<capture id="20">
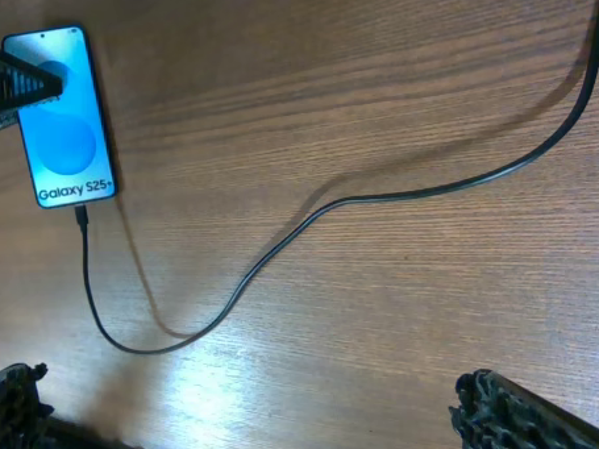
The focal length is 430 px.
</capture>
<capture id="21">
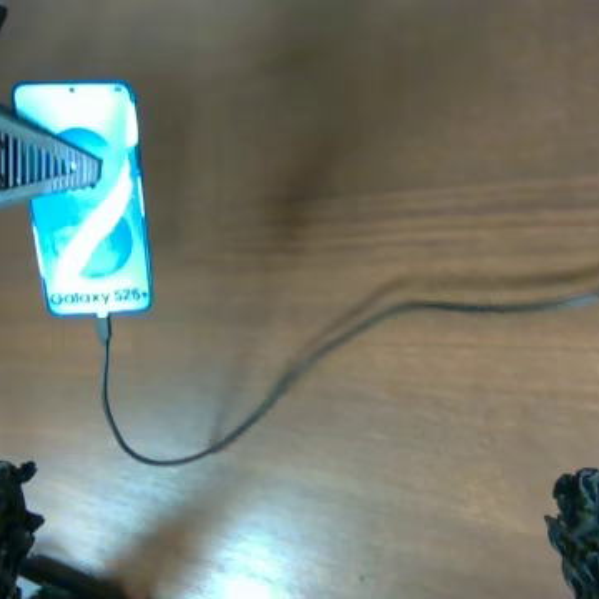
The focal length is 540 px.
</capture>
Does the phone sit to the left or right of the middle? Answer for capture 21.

left

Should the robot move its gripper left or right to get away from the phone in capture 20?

right

